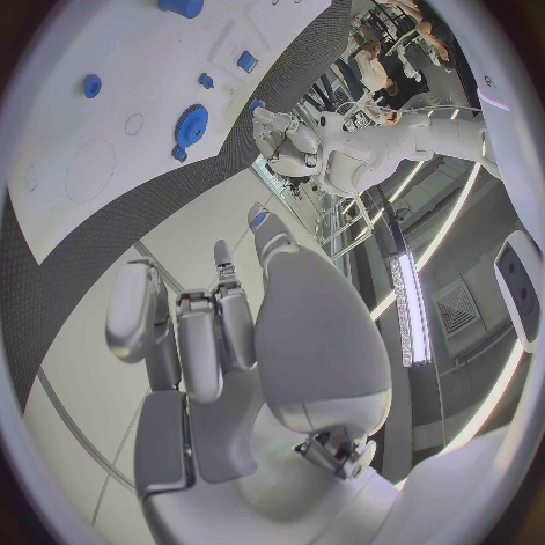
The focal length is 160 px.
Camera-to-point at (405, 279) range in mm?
496
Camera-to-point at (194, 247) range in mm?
1024
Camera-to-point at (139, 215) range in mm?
226
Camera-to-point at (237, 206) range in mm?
1278
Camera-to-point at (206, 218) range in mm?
1085
